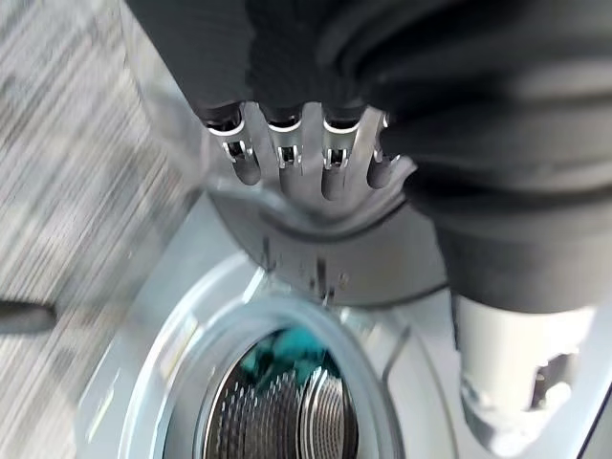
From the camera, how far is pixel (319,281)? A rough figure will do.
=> Approximately 27 cm
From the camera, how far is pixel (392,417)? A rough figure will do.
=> Approximately 24 cm
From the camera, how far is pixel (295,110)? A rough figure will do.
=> Approximately 11 cm
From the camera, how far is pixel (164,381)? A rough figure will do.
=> Approximately 42 cm
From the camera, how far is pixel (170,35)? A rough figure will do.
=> Approximately 7 cm
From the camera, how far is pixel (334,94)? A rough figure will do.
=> Approximately 8 cm
